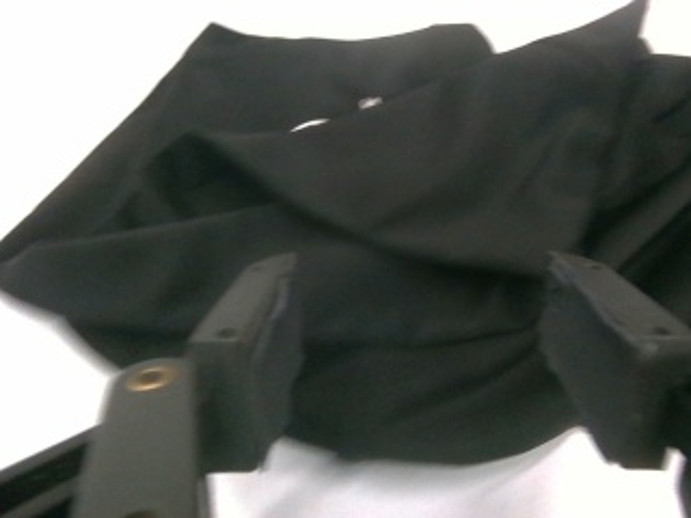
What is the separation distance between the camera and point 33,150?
0.582 feet

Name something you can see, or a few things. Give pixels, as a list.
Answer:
- garment (437, 216)

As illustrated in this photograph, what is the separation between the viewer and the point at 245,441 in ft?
0.233

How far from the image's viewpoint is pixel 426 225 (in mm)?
153

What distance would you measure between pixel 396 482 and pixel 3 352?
0.118 m

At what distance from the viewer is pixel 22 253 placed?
0.143 m

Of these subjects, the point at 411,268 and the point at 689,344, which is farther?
the point at 411,268

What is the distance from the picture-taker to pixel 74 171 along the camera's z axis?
0.170 meters

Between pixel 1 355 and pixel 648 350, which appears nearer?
pixel 648 350

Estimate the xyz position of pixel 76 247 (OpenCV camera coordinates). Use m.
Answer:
(-0.078, -0.003, 0.141)

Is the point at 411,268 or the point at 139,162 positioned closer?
the point at 411,268

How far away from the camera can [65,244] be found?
0.464 ft

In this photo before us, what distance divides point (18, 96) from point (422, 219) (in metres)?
0.164

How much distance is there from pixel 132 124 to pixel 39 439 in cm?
11.1

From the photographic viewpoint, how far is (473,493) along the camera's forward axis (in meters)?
0.120

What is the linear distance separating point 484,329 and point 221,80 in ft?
0.457

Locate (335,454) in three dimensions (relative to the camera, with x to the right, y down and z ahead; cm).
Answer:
(-0.2, 4.9, 11.8)

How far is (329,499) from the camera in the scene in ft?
0.413
